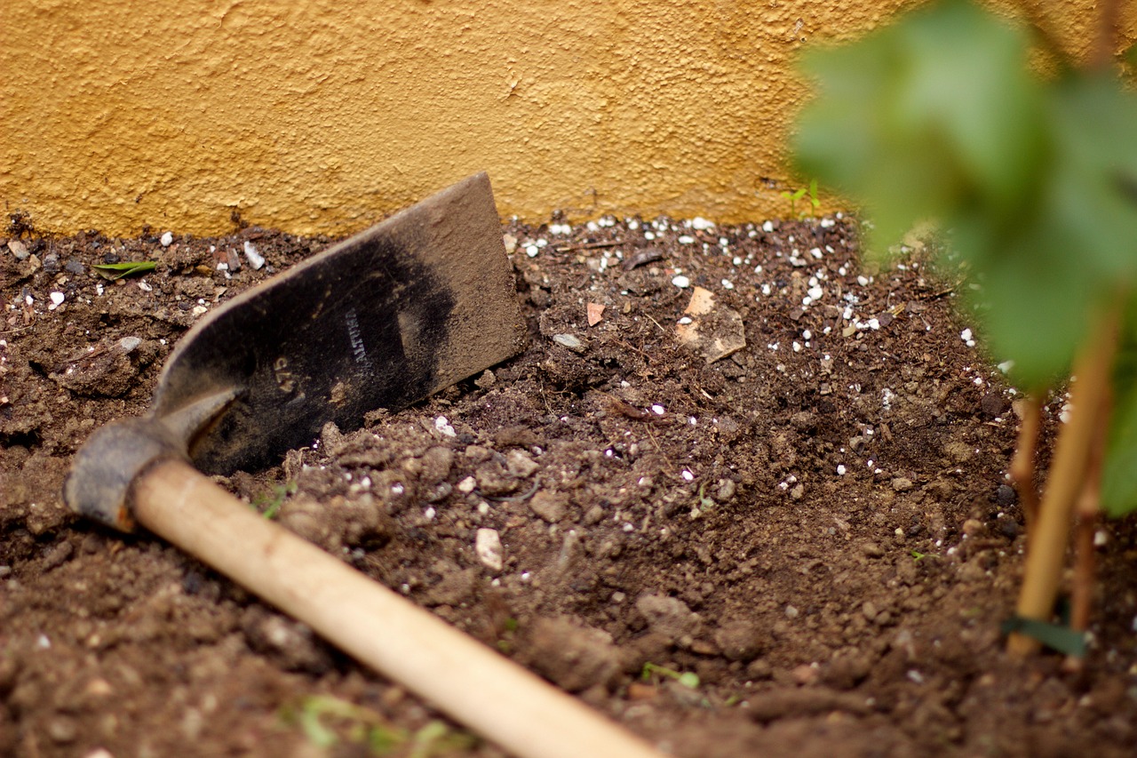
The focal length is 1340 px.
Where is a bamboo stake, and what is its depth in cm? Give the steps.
Location: (1066, 482)
Edge pixels: (1018, 653), (1117, 308)
Span in pixels = sqrt((1117 - 1018)^2 + (653 - 308)^2) = 359 px
Physical span ≈ 19.0 cm
Distance from the camera = focal length * physical span / span in pixels = 1340 * 19.0 / 359 = 70.9 cm
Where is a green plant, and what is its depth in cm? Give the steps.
Location: (369, 730)
Edge pixels: (280, 714), (469, 748)
Span in pixels = sqrt((469 - 280)^2 + (748 - 714)^2) = 192 px
Physical span ≈ 10.0 cm
Distance from the camera = focal length * physical span / span in pixels = 1340 * 10.0 / 192 = 69.8 cm
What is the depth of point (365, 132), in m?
1.054
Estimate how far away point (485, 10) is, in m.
1.009
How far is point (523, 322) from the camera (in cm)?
105.2
